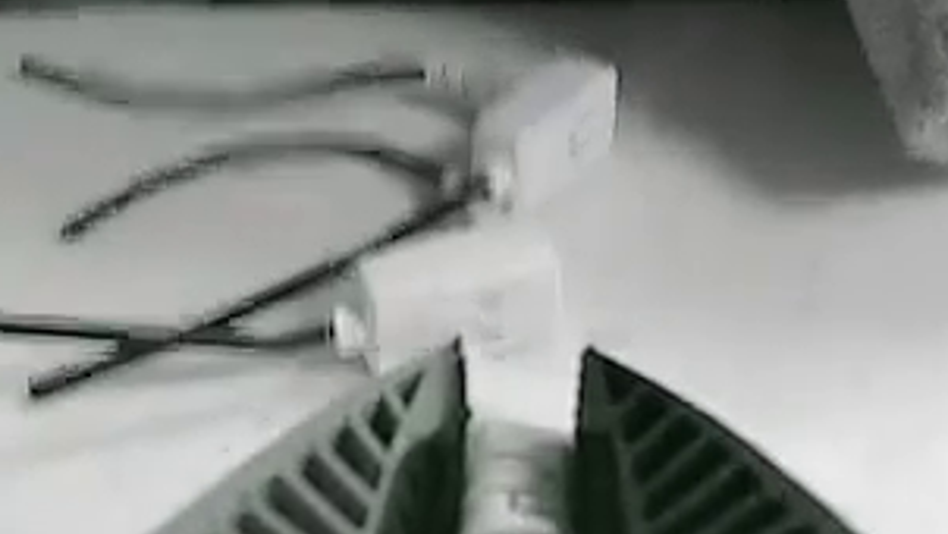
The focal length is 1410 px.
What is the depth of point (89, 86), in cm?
44.7
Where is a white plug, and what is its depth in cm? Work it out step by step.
Position in the image: (541, 133)
Edges: (518, 82), (579, 174)
Size in pixels = sqrt((579 - 518)^2 + (174 - 82)^2) = 110 px
Real size: about 3.3 cm
Depth = focal length * real size / size in pixels = 1410 * 3.3 / 110 = 42.3 cm
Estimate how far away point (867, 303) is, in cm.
38.4
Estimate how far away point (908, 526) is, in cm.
32.6
